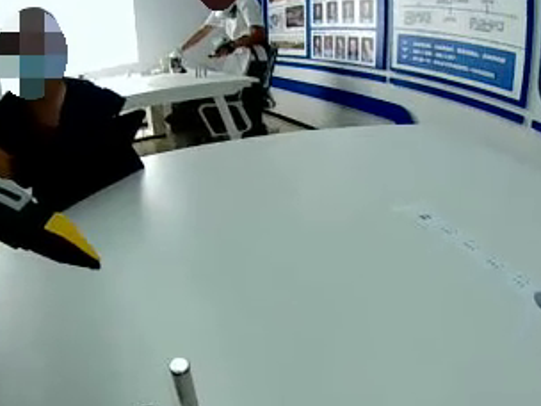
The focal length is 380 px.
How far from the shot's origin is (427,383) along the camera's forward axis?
244 millimetres

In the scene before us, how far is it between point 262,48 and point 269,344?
2.69 meters

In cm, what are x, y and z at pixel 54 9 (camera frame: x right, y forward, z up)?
(-234.5, 338.3, 237.2)

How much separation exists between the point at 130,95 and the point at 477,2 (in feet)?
7.02

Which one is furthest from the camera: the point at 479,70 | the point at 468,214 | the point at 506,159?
the point at 479,70

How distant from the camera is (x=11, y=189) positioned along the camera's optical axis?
224mm

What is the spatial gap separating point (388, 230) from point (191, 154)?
460mm

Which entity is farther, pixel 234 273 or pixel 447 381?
pixel 234 273

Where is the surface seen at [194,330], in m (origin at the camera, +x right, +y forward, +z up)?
(-0.065, 0.301, -0.107)

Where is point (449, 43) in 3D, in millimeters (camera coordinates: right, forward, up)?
(1173, 2158, 1122)

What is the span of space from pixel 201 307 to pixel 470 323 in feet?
0.83

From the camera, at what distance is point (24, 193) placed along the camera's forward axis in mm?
228

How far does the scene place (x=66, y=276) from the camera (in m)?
0.38

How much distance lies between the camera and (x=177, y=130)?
2.65 m

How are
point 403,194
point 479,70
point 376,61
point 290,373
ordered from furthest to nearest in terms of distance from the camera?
point 376,61 → point 479,70 → point 403,194 → point 290,373

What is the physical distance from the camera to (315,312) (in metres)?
0.32

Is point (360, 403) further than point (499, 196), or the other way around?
point (499, 196)

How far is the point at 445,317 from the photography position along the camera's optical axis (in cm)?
31.3

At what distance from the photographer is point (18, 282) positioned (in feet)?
1.21

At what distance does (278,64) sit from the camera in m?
4.28

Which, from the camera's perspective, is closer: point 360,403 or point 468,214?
point 360,403

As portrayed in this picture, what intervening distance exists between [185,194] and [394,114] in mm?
2625

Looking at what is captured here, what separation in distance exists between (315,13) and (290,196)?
3443 mm
